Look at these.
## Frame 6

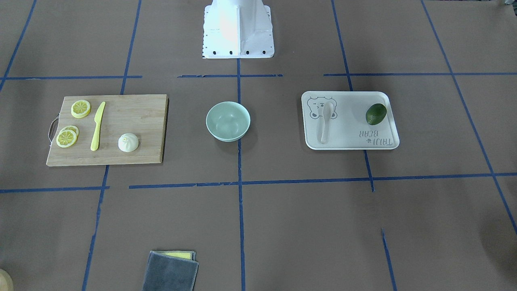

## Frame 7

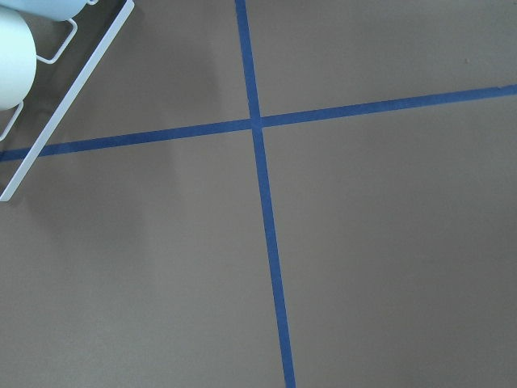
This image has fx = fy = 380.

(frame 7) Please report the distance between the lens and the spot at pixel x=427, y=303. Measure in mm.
362
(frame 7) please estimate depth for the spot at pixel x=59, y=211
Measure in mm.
360
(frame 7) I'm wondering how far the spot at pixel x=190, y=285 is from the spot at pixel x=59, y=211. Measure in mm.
143
